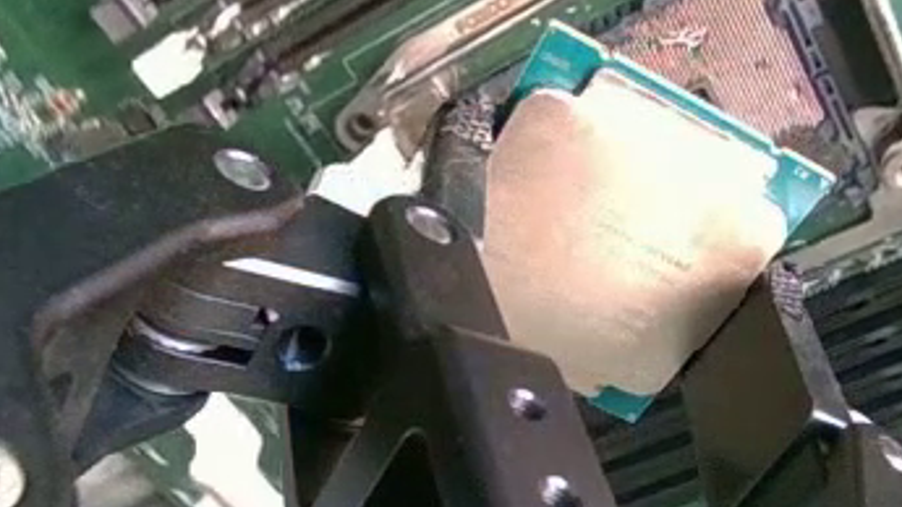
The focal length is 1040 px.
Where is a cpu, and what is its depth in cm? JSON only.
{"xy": [628, 223], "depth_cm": 14.5}
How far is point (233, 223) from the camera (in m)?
0.097
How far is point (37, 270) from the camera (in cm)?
7.8
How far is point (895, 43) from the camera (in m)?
0.165
